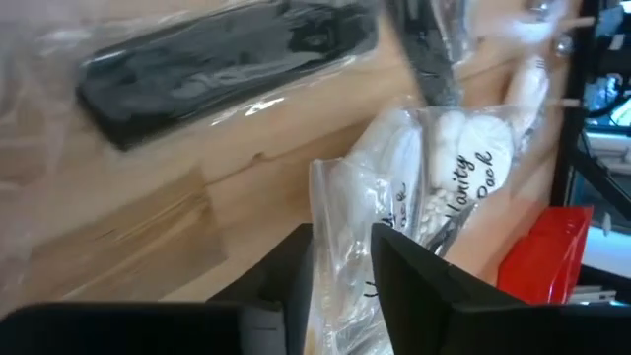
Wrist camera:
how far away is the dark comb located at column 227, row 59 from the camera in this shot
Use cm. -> 10.9cm.
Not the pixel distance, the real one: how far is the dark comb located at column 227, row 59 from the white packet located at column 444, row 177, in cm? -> 12.6cm.
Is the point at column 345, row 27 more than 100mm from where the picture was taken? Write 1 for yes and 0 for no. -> 1
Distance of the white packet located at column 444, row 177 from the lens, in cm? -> 17.4cm.
